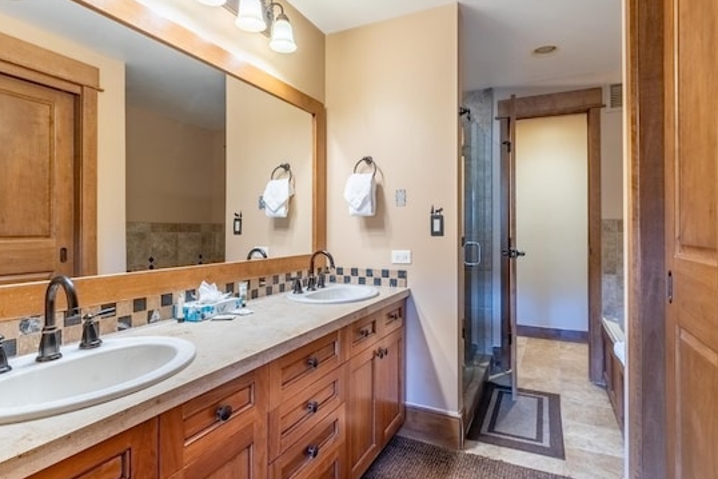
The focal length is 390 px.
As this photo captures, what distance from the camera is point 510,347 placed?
290 cm

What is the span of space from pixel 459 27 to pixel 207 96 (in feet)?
4.79

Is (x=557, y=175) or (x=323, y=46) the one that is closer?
(x=323, y=46)

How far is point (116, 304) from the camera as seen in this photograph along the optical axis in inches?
55.0

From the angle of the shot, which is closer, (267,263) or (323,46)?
(267,263)

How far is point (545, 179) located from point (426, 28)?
107 inches

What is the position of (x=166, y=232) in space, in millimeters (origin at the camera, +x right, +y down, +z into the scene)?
(-804, -31, 1648)

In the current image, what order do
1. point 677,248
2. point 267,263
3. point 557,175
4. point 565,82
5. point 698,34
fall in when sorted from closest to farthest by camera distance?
point 698,34, point 677,248, point 267,263, point 565,82, point 557,175

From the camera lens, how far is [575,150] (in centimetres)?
412

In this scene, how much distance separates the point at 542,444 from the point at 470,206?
5.63ft

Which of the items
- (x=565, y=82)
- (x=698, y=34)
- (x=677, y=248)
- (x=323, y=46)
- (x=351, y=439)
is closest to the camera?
(x=698, y=34)

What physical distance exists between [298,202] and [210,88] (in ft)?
2.62

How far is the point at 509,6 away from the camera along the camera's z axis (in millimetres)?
2167

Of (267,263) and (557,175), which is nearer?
(267,263)

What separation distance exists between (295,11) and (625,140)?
6.21ft

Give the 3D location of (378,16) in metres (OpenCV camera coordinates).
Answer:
(0.12, -1.36, 2.31)

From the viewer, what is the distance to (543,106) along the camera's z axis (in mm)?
3214

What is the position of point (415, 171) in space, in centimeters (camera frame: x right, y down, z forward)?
(34, -40, 226)

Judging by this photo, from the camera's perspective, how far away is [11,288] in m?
1.14

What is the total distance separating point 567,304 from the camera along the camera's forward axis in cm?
416

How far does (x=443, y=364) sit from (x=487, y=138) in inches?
81.7

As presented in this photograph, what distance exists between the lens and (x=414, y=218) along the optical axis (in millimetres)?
2272

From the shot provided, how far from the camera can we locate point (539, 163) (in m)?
4.26
